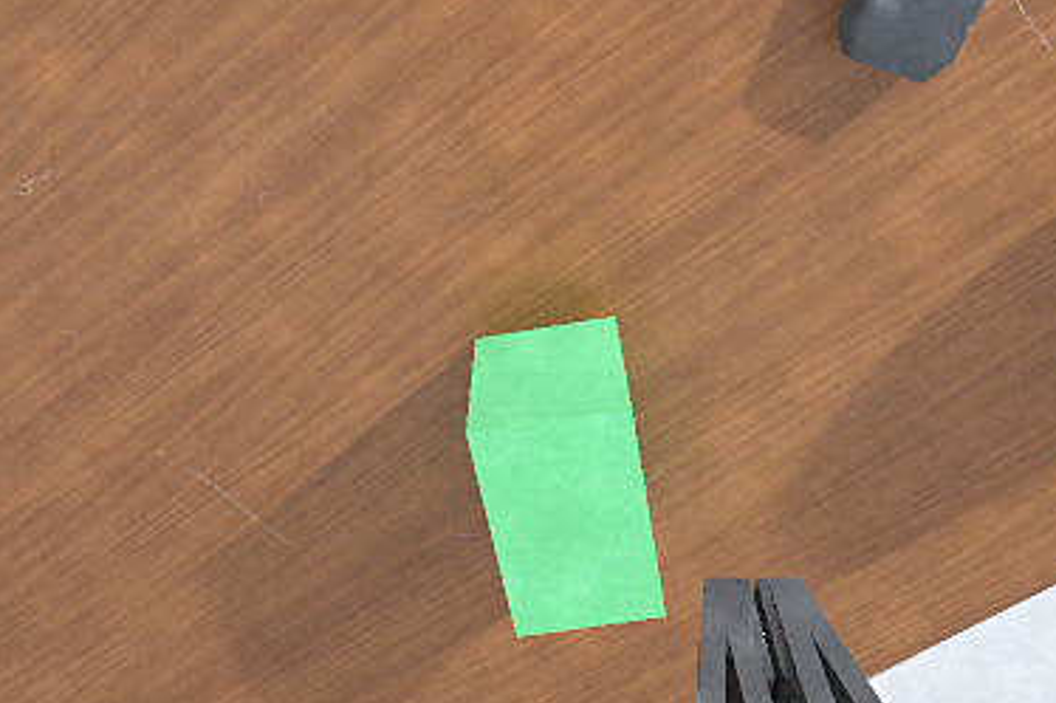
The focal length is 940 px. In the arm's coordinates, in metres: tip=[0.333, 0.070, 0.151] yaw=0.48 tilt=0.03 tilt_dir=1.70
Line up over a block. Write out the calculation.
Block: at (563, 478)
Where the gripper would land: (649, 259)
Offset right in the image ≈ -0.021 m
Offset up in the image ≈ -0.032 m
Image right, in the arm's axes = (cos(yaw), sin(yaw)) = (cos(0.48), sin(0.48)) = (0.887, 0.462)
Image up, in the arm's axes = (-sin(yaw), cos(yaw)) = (-0.462, 0.887)
Move = offset right × image right + offset up × image up = -0.021 × (0.887, 0.462) + (-0.032) × (-0.462, 0.887) = (-0.004, -0.038) m
New position = tip + move = (0.333, 0.070) + (-0.004, -0.038) = (0.329, 0.032) m
Length of the move = √((-0.004)² + (-0.038)²) = 0.038 m
Lined up already (within 0.02 m)? 0.038 ≥ 0.02, so no
